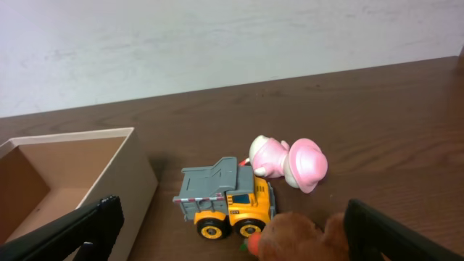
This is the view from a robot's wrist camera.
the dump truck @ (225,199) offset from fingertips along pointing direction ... 11.1 centimetres
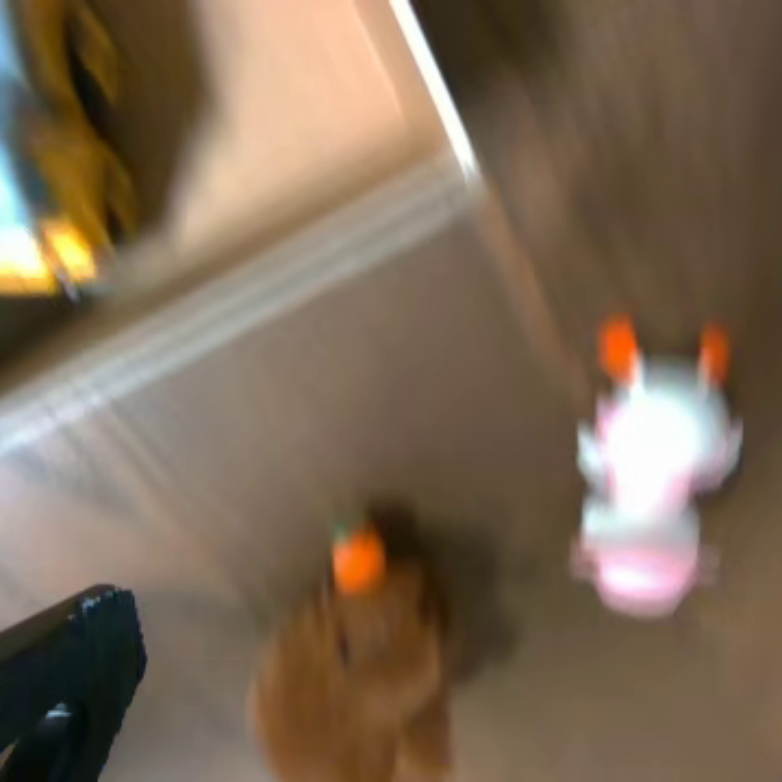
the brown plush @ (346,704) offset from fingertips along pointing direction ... 13.1 centimetres
